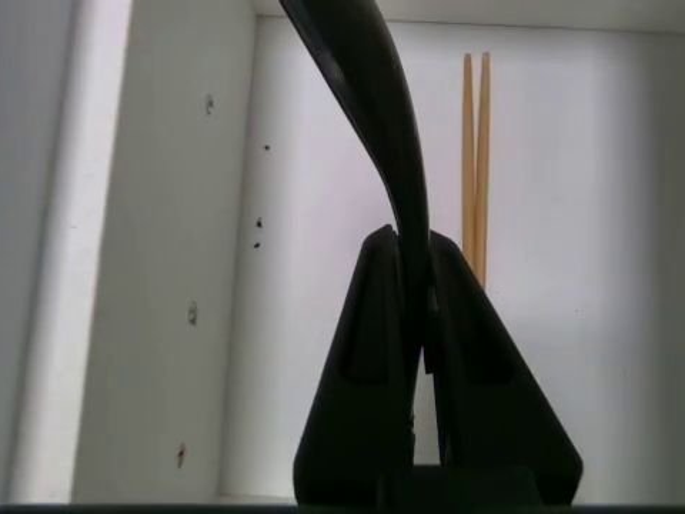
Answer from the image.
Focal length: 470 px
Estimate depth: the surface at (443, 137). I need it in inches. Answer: 10.9 inches
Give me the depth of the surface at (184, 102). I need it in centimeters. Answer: 20.0 centimeters
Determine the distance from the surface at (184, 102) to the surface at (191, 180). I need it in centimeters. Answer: 3.4 centimeters
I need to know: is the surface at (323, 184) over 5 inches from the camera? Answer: Yep
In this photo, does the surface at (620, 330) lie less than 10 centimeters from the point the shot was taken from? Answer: Nope
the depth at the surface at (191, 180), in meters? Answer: 0.213 meters
